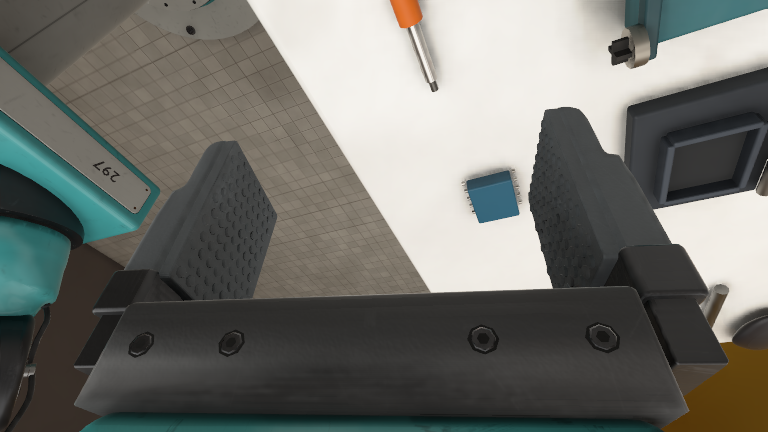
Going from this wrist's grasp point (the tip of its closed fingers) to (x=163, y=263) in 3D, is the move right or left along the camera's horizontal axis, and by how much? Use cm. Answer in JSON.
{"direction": "left", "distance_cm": 5.5}

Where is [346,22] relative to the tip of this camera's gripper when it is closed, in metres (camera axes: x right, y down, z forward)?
(-0.030, -0.129, 0.155)

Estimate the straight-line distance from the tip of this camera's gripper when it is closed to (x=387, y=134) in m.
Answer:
0.24

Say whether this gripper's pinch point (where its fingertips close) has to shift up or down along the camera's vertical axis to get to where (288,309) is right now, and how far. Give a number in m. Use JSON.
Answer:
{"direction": "down", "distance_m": 0.033}

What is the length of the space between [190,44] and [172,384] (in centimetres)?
134.6

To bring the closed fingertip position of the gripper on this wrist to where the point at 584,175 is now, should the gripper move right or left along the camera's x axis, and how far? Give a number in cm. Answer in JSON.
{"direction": "right", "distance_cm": 4.5}

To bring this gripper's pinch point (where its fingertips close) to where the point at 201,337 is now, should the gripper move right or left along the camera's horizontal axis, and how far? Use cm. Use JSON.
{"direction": "left", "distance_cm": 3.5}

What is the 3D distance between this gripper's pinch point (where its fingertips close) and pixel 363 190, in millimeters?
1471

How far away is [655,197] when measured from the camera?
0.37m

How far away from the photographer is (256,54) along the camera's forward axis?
1174 mm

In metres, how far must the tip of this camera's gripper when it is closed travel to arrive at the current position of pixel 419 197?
0.29

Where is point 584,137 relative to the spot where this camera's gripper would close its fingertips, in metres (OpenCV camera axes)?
(0.049, -0.005, -0.033)

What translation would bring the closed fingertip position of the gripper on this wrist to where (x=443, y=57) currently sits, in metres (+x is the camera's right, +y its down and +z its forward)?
(0.045, -0.110, 0.171)

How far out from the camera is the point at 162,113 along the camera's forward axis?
1356 millimetres

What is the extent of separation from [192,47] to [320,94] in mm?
1071

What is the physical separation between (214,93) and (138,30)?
10.21 inches

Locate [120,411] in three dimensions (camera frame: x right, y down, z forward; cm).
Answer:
(-4.5, 3.3, 6.5)

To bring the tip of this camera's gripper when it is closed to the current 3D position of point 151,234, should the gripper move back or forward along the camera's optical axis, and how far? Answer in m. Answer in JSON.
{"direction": "back", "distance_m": 0.032}

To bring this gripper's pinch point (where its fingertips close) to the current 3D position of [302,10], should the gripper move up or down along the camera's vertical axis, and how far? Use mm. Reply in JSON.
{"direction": "up", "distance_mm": 135}

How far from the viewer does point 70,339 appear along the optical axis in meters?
1.83
